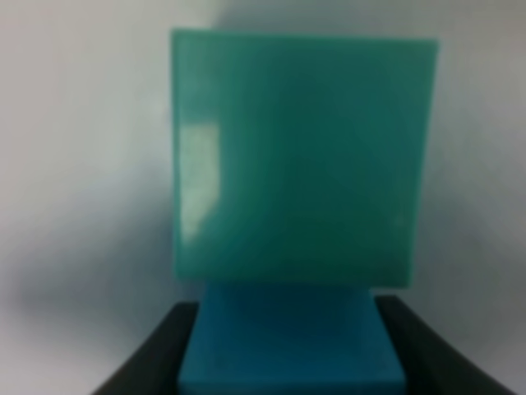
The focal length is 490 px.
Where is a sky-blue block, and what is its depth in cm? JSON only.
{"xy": [261, 358], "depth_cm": 9.5}
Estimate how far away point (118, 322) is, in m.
0.13
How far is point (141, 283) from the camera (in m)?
0.13
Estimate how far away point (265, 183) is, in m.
0.09
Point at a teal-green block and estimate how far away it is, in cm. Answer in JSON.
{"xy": [300, 131], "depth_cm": 8.9}
